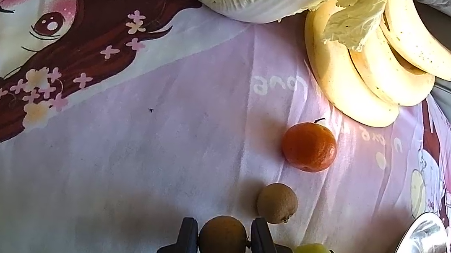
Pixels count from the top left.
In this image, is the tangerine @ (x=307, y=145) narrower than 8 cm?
Yes.
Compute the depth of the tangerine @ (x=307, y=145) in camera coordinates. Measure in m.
The depth is 0.155 m.
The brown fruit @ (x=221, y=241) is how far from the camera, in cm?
About 11.6 cm from the camera.
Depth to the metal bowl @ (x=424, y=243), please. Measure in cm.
Close to 24.5 cm.
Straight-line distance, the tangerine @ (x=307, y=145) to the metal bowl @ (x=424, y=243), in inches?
The distance is about 10.1 in.
